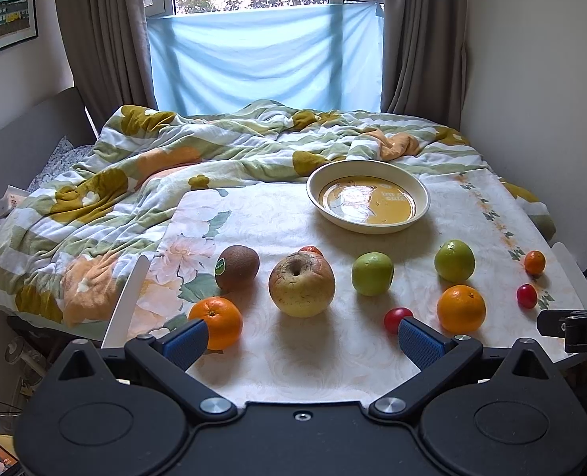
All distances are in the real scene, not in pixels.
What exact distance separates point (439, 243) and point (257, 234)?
0.267 metres

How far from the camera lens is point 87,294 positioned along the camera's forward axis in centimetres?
59.8

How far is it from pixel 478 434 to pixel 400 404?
0.021 m

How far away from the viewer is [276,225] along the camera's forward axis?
439 millimetres

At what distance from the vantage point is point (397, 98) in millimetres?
1383

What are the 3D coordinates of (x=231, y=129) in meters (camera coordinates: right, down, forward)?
(-0.232, -0.404, 1.035)

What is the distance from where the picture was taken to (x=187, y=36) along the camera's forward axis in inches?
49.54

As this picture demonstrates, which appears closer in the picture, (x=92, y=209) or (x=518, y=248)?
(x=518, y=248)

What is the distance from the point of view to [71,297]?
593 millimetres

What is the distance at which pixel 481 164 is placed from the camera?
2.993ft

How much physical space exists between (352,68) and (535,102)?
99.5 cm

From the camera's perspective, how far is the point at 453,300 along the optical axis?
276 mm

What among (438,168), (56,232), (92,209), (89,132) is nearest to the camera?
(56,232)

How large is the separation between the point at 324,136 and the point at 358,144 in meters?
0.223

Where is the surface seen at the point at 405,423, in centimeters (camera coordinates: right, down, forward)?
(2.4, 4.0, 5.2)

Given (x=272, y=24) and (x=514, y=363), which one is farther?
(x=272, y=24)

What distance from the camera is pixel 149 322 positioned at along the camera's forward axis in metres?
0.316

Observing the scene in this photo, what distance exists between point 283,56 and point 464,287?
1526 millimetres

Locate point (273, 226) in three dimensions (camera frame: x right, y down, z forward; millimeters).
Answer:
(-29, -16, 437)

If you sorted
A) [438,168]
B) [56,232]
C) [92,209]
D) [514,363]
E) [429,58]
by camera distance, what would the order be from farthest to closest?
[429,58]
[438,168]
[92,209]
[56,232]
[514,363]

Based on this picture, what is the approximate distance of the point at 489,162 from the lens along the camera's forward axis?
1111 mm

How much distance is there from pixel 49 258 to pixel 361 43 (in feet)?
5.568

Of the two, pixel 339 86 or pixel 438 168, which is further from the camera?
pixel 339 86
